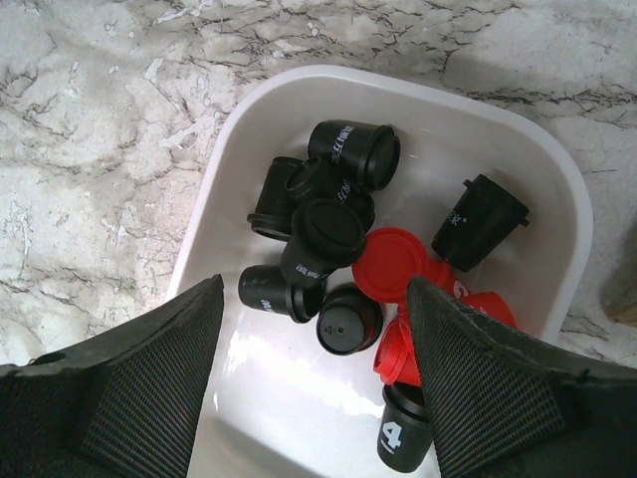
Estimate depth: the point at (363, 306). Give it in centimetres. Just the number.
19.9
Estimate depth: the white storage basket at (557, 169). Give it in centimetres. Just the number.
14.8
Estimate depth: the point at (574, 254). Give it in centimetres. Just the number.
14.5
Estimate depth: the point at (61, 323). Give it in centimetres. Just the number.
28.8
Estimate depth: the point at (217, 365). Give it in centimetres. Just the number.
24.9
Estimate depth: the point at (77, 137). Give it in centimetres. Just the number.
28.2
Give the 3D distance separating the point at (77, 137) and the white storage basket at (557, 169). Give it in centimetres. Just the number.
30.4
